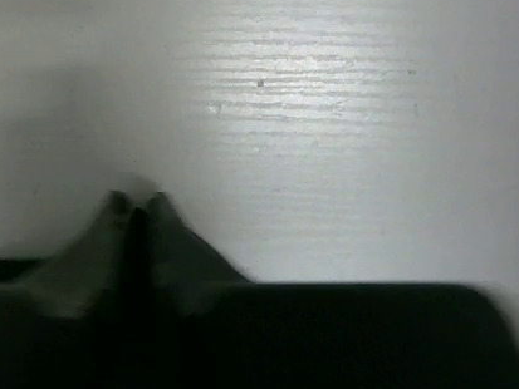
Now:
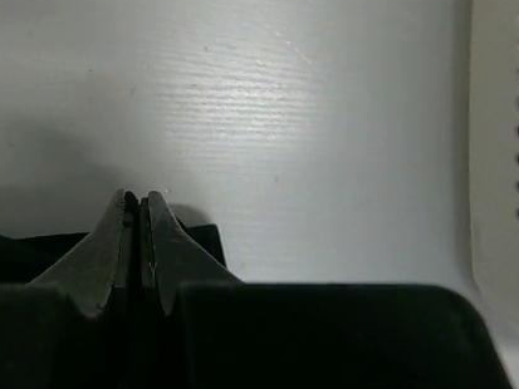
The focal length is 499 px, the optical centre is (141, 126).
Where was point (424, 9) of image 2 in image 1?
out of view
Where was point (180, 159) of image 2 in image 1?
hidden
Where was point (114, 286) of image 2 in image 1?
on the gripper
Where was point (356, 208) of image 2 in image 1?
hidden
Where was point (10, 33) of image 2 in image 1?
[8, 191]
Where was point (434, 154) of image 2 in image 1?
out of view
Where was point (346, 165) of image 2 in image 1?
hidden
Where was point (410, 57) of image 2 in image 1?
out of view
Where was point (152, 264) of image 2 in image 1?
on the gripper
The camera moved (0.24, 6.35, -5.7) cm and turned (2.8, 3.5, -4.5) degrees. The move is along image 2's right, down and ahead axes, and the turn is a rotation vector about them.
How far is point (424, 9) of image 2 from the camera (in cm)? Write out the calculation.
In image 1: out of view, so can't triangulate
Estimated depth: about 21.3 cm
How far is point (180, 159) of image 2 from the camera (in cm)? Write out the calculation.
In image 1: hidden, so can't triangulate
Estimated depth: about 21.7 cm
